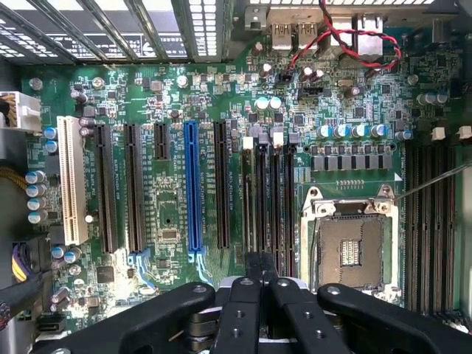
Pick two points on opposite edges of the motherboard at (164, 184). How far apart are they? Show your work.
Real size ≈ 27.1 cm
Edges: (30, 195), (405, 165)
Size in pixels = √((405 − 30)² + (195 − 165)²) = 376 px
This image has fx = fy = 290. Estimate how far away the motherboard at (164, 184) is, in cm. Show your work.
Distance = focal length × real size / size in pixels = 290 × 27.1 / 376 = 20.9 cm
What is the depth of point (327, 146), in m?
0.21
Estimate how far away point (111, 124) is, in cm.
20.5
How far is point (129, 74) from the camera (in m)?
0.20
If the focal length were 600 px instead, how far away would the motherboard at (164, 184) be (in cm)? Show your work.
Distance = focal length × real size / size in pixels = 600 × 27.1 / 376 = 43.2 cm
